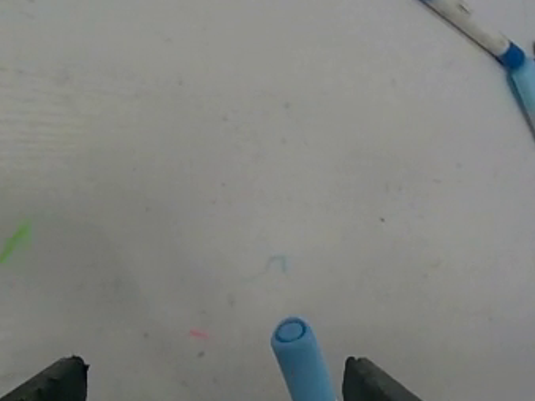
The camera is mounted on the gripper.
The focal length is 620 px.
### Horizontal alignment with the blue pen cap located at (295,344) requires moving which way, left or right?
Right

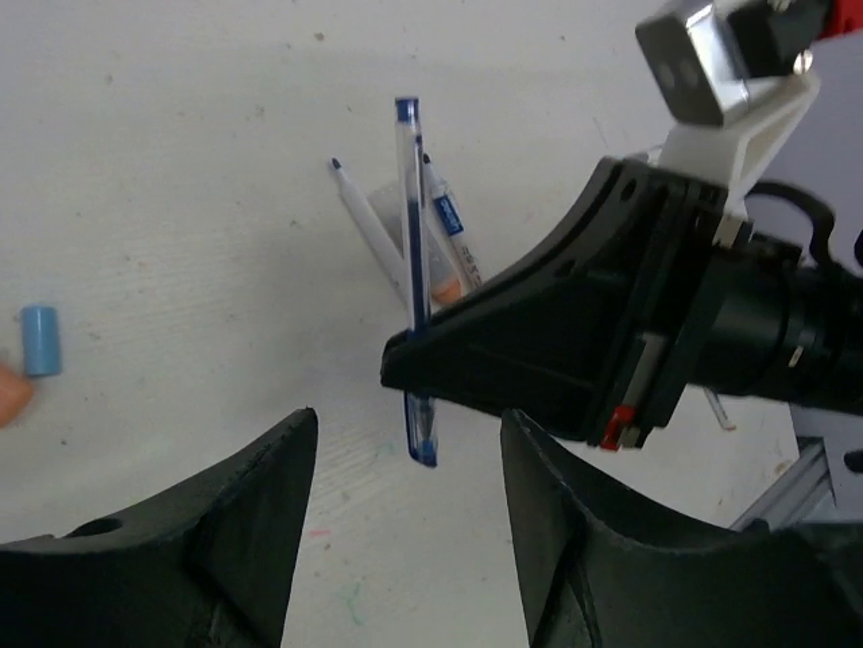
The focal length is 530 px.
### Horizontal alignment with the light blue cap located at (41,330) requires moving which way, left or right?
Left

